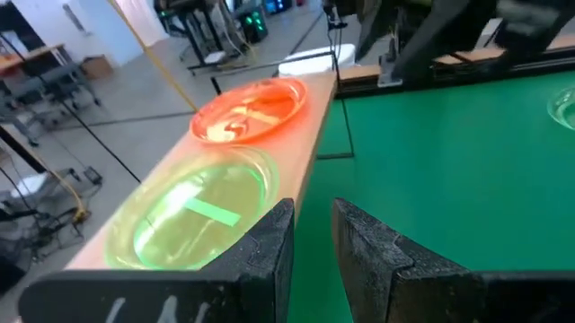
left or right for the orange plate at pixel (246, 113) left
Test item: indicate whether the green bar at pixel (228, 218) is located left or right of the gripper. left
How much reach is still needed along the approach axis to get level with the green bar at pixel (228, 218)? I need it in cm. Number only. 12.1
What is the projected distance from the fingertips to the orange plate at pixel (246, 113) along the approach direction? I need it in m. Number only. 0.279
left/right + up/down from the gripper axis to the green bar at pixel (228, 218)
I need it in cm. 6.3 to the left, 7.3 down
